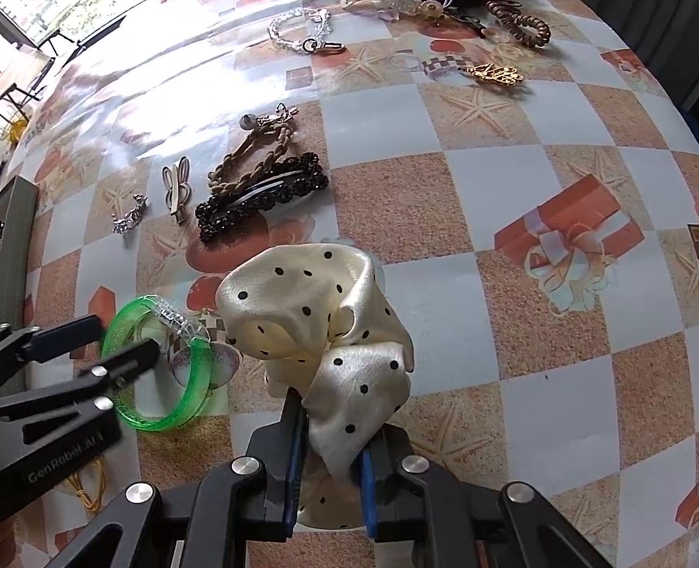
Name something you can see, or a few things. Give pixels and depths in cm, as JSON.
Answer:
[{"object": "cream polka-dot scrunchie", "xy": [319, 338], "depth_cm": 9.2}]

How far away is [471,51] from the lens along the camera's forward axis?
0.696ft

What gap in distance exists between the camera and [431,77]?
0.207 metres

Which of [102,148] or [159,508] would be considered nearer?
[159,508]

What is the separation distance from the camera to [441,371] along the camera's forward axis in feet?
0.497

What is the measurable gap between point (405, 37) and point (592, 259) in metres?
0.213

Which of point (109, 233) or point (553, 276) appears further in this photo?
point (109, 233)

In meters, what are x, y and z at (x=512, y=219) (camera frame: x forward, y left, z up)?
(0.169, -0.086, 0.035)

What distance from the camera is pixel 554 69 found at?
0.656 feet

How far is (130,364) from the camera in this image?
150mm

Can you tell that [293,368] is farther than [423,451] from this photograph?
No

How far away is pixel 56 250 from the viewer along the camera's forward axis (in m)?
0.219

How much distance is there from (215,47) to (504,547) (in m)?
0.385

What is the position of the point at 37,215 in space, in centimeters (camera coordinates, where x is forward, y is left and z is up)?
(24.2, 31.3, 7.9)

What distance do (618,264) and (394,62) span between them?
198 mm

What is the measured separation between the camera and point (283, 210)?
0.189 meters

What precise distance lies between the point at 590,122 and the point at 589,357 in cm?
16.2

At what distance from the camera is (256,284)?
0.317 ft
